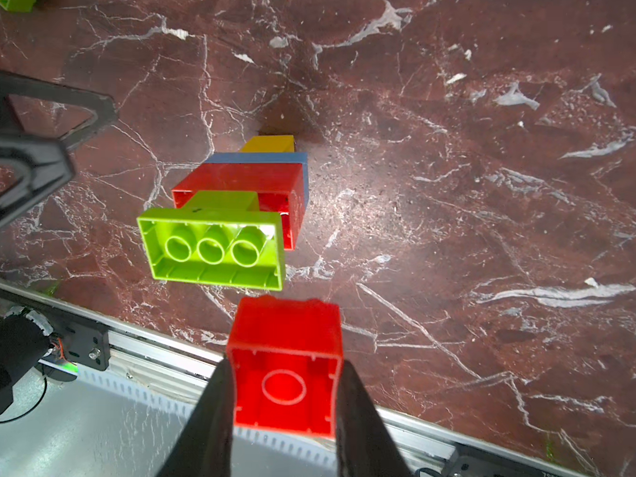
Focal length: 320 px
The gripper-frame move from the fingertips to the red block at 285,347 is 0.0 cm to the right, 1.4 cm up and 0.2 cm back.
